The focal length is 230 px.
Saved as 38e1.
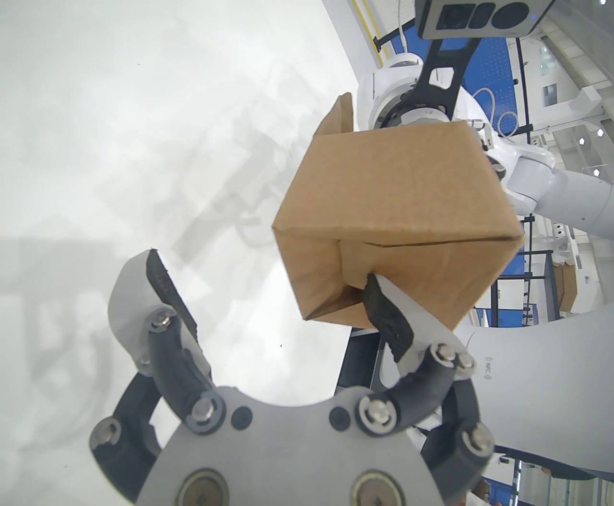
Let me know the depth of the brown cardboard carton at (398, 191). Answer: 3.3 inches
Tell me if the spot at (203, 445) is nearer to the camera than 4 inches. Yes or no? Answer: yes
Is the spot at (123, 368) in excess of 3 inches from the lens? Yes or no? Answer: yes
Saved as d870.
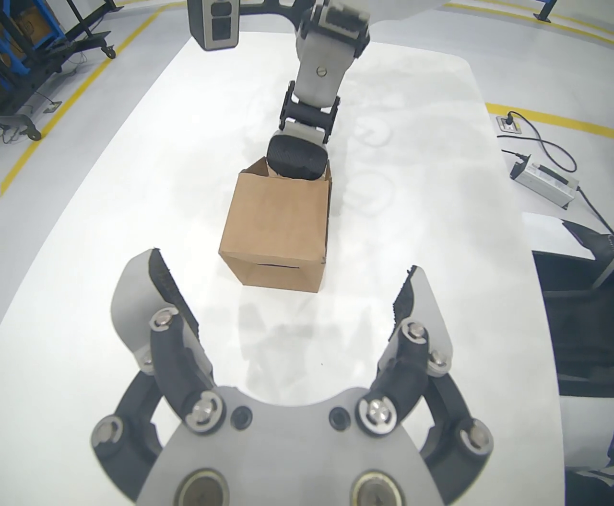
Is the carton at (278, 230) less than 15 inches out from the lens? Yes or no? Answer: yes
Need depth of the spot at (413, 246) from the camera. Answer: 10.4 inches
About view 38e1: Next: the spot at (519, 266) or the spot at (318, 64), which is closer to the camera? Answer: the spot at (318, 64)
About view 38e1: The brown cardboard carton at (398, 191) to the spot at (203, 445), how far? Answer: 3.8 inches
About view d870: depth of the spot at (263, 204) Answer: 7.5 inches
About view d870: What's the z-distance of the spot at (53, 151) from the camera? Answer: 50.8 inches
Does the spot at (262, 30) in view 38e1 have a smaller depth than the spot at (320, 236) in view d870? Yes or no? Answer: no
